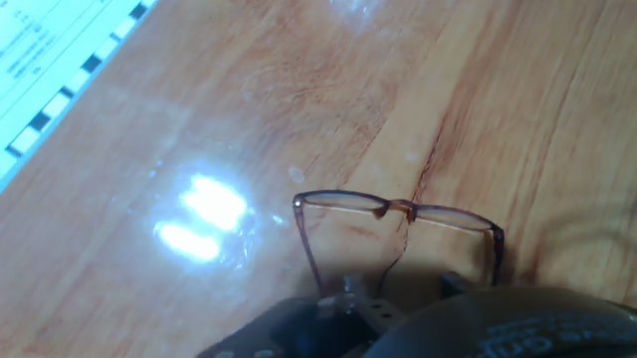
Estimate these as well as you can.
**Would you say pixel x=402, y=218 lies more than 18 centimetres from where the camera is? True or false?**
True

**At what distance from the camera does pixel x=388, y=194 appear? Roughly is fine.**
Maybe 30 centimetres.

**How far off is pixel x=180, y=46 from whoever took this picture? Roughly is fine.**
Roughly 29 centimetres.

